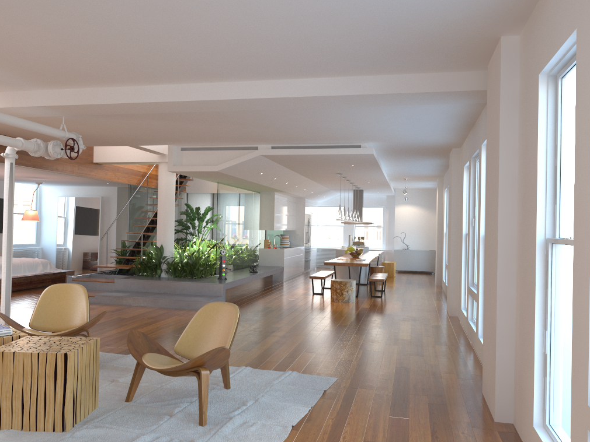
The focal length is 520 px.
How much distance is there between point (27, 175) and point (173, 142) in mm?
4384

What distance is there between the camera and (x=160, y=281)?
9.21m

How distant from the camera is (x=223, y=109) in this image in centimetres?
555

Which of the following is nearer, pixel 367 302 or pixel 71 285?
pixel 71 285

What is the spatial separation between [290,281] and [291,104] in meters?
8.19

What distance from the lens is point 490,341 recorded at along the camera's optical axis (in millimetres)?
3987

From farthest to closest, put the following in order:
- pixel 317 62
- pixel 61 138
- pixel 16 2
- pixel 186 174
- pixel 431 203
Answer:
pixel 431 203 → pixel 186 174 → pixel 61 138 → pixel 317 62 → pixel 16 2

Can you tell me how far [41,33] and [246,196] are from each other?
849 cm

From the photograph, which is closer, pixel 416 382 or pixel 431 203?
pixel 416 382

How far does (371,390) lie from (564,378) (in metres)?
1.90

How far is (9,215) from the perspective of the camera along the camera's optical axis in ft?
19.9

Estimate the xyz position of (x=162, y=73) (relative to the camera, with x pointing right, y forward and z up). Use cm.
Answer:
(-125, 488, 139)

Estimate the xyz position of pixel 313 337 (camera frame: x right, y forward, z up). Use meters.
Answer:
(0.23, 6.45, -1.46)

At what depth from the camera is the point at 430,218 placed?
1680 cm

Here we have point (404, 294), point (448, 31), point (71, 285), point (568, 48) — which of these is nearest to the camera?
point (568, 48)

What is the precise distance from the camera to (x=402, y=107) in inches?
222

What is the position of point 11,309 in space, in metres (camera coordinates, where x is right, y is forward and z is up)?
(-4.38, 8.00, -1.38)

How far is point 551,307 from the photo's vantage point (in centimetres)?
306

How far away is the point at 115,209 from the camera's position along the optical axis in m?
13.7

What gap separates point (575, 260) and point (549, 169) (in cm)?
92

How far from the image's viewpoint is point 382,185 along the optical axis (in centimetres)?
1349

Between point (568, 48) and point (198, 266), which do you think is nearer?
point (568, 48)

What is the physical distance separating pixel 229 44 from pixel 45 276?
864cm
